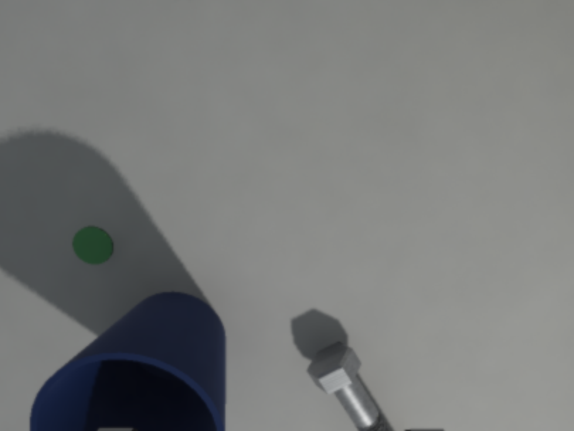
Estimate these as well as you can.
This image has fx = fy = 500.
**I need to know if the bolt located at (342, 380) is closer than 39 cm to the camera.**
Yes.

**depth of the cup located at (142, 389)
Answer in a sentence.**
It's 28.2 cm away.

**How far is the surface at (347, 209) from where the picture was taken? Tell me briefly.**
Around 26.3 cm.

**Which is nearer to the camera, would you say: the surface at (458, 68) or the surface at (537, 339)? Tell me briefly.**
The surface at (458, 68), I think.

